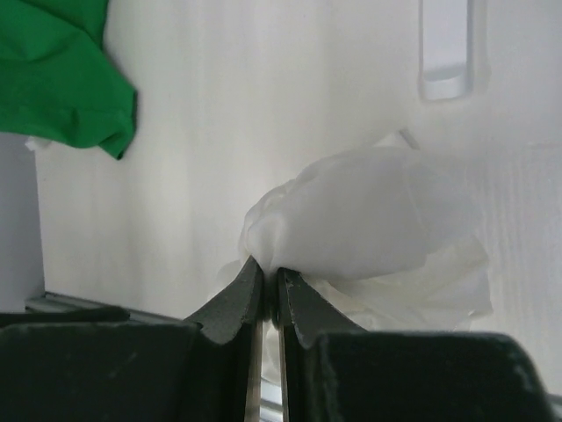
Estimate the distance between the camera and the point at (494,158). In cm, please. 24.4 cm
Give me the depth of the point at (89,47). In cm, please. 45.3 cm
What's the length of the vector from the point at (74,286) to the point at (341,125) in cm? 50.7 cm
